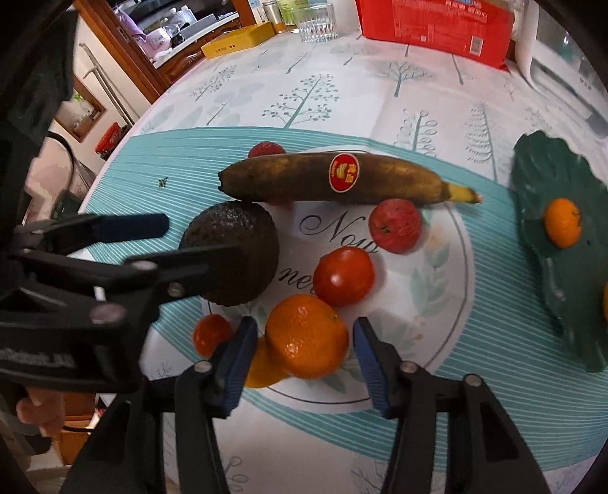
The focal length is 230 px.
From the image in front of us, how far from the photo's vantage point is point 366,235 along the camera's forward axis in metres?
0.154

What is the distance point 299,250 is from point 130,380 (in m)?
0.134

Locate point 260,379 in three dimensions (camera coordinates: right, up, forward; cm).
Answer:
(-2.5, -6.6, 11.6)

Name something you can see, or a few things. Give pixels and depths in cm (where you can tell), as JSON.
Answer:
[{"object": "dark avocado", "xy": [236, 243]}, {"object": "small apple", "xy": [395, 224], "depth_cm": 12.4}, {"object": "large orange", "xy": [306, 334], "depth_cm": 10.5}, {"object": "dark green leaf plate", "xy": [547, 266]}, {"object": "white plate", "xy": [436, 315], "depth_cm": 12.6}, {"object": "brown banana", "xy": [323, 182], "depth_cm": 13.1}]

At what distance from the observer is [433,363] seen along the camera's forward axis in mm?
117

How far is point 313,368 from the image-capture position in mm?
104

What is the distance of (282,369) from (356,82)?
0.305 meters

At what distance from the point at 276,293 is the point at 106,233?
12.4 cm

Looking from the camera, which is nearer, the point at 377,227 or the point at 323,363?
the point at 323,363

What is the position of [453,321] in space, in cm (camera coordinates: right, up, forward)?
(9.4, -3.8, 12.2)

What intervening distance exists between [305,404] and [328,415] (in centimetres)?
1.6

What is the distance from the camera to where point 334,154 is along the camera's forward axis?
0.131m

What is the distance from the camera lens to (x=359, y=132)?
18.6 centimetres

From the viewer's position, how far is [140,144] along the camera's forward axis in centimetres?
30.4

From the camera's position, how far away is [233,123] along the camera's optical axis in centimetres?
23.6

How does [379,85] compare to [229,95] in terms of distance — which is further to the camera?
[229,95]

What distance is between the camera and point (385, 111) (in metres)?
0.190

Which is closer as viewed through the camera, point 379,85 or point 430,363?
point 430,363
